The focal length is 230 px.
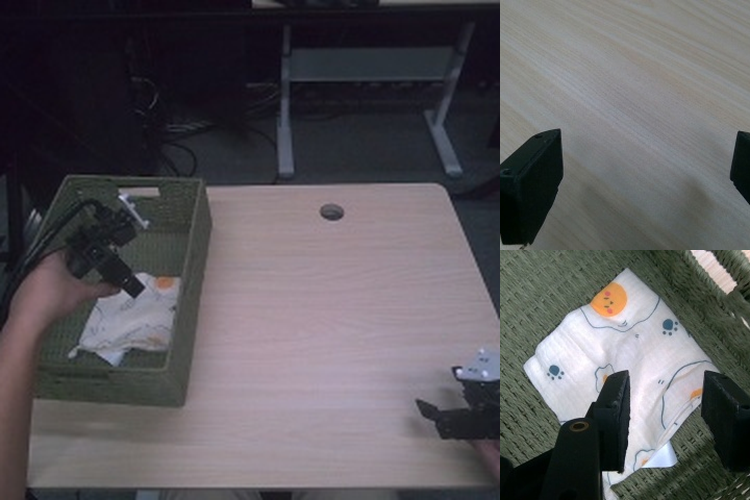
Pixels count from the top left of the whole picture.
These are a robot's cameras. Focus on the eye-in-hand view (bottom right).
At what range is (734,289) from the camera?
127mm

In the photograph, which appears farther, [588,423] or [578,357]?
[578,357]

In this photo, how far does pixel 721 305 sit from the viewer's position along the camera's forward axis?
0.157 m

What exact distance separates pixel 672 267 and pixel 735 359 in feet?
0.350

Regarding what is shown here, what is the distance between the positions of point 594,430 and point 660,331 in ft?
0.514

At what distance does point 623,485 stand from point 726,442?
7.23 inches

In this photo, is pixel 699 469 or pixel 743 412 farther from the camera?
pixel 699 469

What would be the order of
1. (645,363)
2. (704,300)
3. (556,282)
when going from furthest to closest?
(556,282) > (645,363) > (704,300)

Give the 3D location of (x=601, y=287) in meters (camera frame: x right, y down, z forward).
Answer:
(-0.023, -0.088, 0.230)

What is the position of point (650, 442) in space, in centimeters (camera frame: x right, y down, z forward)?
(2.4, 6.2, 20.5)

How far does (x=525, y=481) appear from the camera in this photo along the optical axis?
0.063m

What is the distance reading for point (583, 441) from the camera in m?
0.065

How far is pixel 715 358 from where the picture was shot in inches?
8.52

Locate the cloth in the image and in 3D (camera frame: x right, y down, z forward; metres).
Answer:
(621, 348), at (-0.003, -0.023, 0.202)

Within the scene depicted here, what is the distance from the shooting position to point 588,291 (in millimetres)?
231

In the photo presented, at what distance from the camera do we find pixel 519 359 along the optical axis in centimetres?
24.3

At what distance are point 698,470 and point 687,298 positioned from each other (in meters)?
0.172

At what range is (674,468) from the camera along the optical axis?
0.739ft
